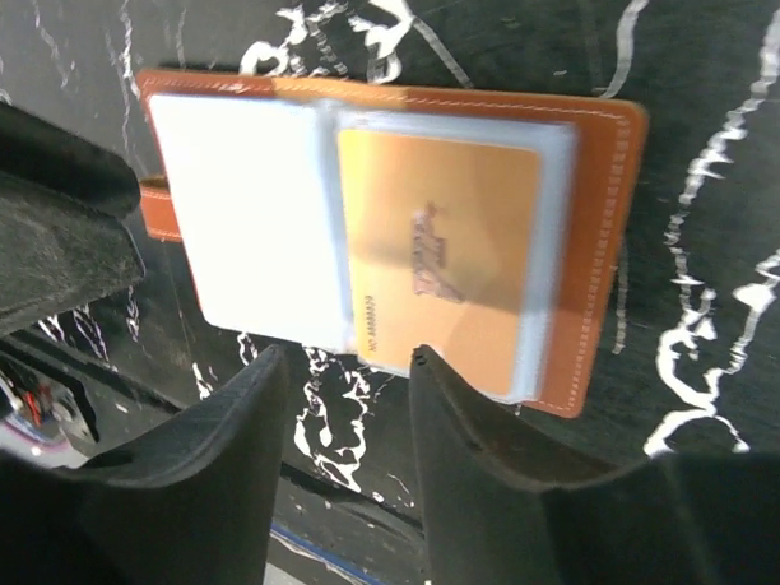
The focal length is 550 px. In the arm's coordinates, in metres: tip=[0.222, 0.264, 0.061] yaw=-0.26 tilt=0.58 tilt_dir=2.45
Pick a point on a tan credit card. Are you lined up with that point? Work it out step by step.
Tan credit card: pixel (441, 195)
Spot straight below the gripper: (403, 287)
Error right in the picture ≈ 0.009 m
Error up in the picture ≈ 0.035 m
Picture right, in the arm's axes = (cos(yaw), sin(yaw)) = (cos(-0.26), sin(-0.26)) = (0.966, -0.257)
Picture up, in the arm's axes = (-sin(yaw), cos(yaw)) = (0.257, 0.966)
Move = error right × picture right + error up × picture up = 0.009 × (0.966, -0.257) + 0.035 × (0.257, 0.966) = (0.018, 0.031) m
Target = tip + move = (0.222, 0.264) + (0.018, 0.031) = (0.240, 0.295) m
Length of the move = √(0.018² + 0.031²) = 0.036 m
Lined up (within 0.02 m)? 0.036 ≥ 0.02, so no
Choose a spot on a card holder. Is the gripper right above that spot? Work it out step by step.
Card holder: pixel (403, 214)
Spot straight below the gripper: (403, 287)
Error right in the picture ≈ -0.001 m
Error up in the picture ≈ 0.027 m
Picture right, in the arm's axes = (cos(yaw), sin(yaw)) = (cos(-0.26), sin(-0.26)) = (0.966, -0.257)
Picture up, in the arm's axes = (-sin(yaw), cos(yaw)) = (0.257, 0.966)
Move = error right × picture right + error up × picture up = -0.001 × (0.966, -0.257) + 0.027 × (0.257, 0.966) = (0.006, 0.026) m
Target = tip + move = (0.222, 0.264) + (0.006, 0.026) = (0.228, 0.290) m
Length of the move = √(0.006² + 0.026²) = 0.027 m
Lined up (within 0.02 m)? 0.027 ≥ 0.02, so no
